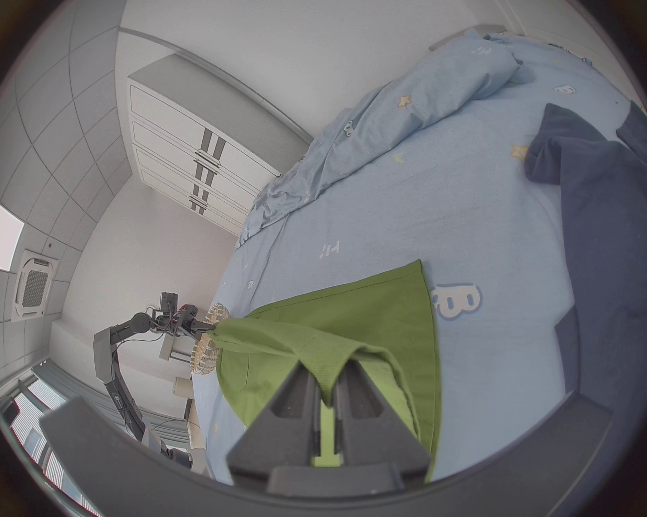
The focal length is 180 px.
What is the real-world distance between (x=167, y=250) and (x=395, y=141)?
2.977 meters

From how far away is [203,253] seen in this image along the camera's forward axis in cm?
232.5

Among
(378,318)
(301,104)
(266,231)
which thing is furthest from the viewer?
(301,104)

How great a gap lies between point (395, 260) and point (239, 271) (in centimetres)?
83.2

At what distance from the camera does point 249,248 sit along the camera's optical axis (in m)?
0.924

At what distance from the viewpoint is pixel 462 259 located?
154 mm

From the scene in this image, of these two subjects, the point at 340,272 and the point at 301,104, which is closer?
the point at 340,272

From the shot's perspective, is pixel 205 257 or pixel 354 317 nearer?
pixel 354 317

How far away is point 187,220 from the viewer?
2142mm

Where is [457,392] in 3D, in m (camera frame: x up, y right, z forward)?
(-0.111, 0.112, 0.104)

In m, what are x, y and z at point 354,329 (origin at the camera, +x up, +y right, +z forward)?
(-0.083, 0.037, 0.198)

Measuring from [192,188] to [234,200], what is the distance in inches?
21.58

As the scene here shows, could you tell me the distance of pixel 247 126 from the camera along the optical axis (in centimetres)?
107.5

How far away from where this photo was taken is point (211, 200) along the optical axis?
173.4 centimetres

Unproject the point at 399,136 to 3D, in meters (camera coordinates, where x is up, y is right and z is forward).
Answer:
(0.260, 0.163, 0.320)

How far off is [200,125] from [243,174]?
0.506 metres

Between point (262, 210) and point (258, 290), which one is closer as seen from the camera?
point (258, 290)

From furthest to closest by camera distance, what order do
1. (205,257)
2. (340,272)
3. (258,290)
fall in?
(205,257) → (258,290) → (340,272)

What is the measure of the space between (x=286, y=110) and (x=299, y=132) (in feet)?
0.728

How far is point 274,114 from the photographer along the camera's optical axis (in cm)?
122.2

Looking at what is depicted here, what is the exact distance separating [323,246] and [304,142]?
146.3 centimetres

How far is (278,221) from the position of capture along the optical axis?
71.1 centimetres

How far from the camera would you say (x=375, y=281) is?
225 mm
